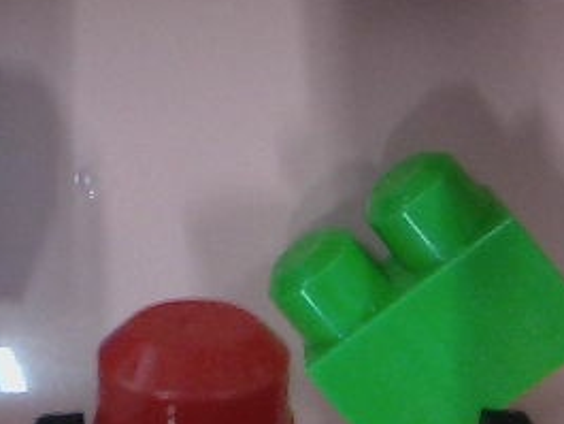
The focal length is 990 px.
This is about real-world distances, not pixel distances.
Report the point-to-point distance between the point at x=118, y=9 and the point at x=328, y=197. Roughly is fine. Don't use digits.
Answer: Seventy-seven millimetres.
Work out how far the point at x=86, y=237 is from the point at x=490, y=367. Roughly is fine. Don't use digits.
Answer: One hundred twelve millimetres.
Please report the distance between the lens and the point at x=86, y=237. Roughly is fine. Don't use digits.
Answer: Two hundred seventy-six millimetres.
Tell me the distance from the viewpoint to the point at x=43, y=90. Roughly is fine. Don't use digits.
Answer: Two hundred sixty-four millimetres.
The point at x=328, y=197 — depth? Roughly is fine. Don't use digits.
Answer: Two hundred seventy-four millimetres.
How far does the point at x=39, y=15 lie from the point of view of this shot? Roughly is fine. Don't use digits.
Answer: Two hundred fifty-nine millimetres.
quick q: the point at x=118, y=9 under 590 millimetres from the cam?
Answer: Yes.
